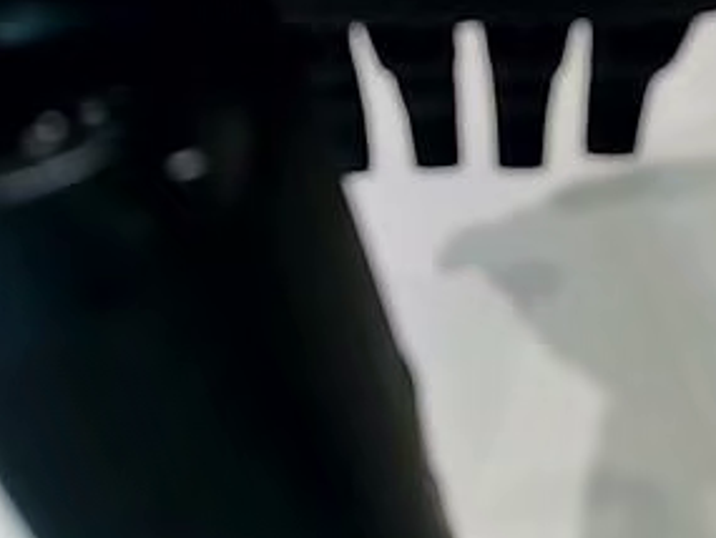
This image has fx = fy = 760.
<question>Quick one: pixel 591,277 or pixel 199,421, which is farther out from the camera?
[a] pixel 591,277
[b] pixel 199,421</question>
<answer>[a] pixel 591,277</answer>
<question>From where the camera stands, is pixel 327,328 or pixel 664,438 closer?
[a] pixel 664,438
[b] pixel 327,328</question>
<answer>[b] pixel 327,328</answer>
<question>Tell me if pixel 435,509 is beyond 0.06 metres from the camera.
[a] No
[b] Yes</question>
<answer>[b] Yes</answer>
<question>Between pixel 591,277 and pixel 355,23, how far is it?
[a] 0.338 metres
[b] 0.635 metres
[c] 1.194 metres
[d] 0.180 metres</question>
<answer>[d] 0.180 metres</answer>
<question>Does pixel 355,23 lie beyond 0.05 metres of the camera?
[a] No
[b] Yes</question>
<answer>[b] Yes</answer>
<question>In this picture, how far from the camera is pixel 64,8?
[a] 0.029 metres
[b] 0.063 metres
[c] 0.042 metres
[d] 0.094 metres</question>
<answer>[b] 0.063 metres</answer>
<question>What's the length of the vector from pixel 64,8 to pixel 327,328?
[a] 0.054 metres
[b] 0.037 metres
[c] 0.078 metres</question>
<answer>[b] 0.037 metres</answer>
